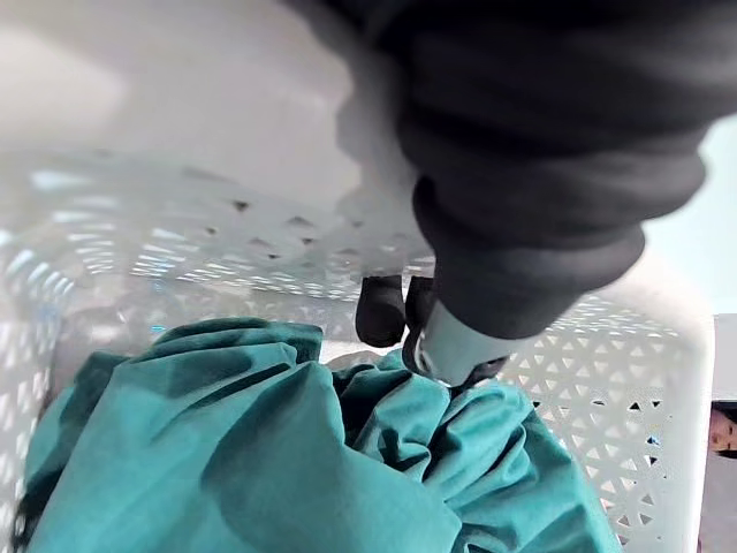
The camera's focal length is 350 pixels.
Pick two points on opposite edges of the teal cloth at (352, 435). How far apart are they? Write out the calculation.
True span ≈ 20.8 cm
Edge pixels: (35, 435), (552, 435)
Apparent span = 552 − 35 = 517 px
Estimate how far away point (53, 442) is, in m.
0.114
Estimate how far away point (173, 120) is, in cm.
5.1
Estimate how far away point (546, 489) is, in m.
0.149
